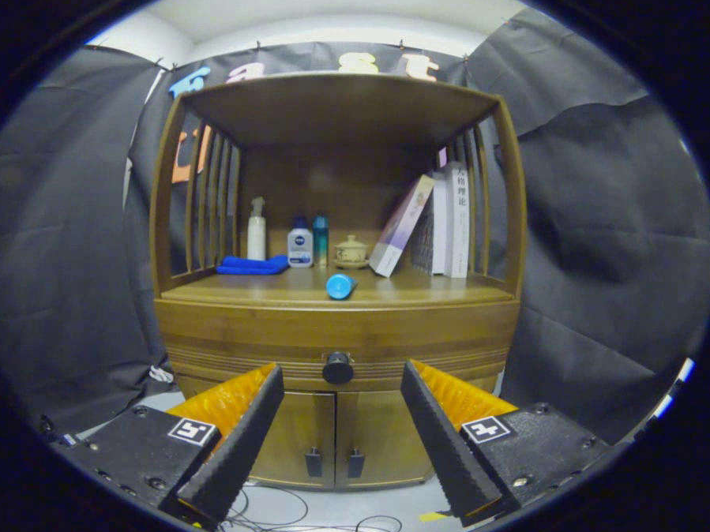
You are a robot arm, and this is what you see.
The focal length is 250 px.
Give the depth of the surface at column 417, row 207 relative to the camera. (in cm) 47.7 centimeters
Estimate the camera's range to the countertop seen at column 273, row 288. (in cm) 38.1 centimeters
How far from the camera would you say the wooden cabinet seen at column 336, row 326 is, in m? 0.309 meters
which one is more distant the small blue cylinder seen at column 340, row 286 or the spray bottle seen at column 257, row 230 The spray bottle
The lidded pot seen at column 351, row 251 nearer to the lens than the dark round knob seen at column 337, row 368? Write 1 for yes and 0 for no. 0
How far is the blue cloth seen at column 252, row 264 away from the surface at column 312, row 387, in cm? 30.8 centimeters
